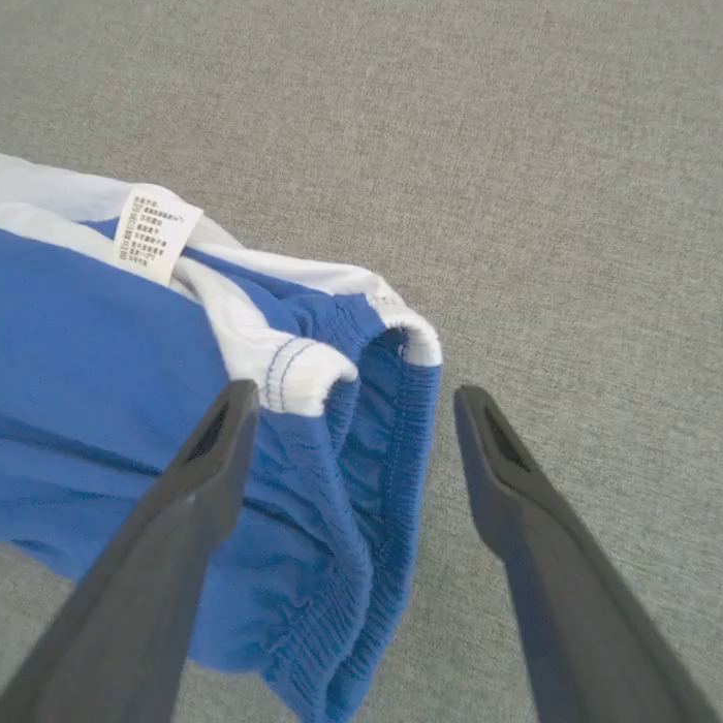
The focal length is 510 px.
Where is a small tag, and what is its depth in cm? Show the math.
Location: (158, 220)
Endpoints: (133, 272), (171, 192)
Apparent size = √((171 - 133)² + (272 - 192)²) = 89 px
True size ≈ 2.8 cm
Depth = focal length · true size / apparent size = 510 · 2.8 / 89 = 16.0 cm
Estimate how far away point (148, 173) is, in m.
0.203
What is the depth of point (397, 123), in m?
0.191
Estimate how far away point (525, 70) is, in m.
0.189
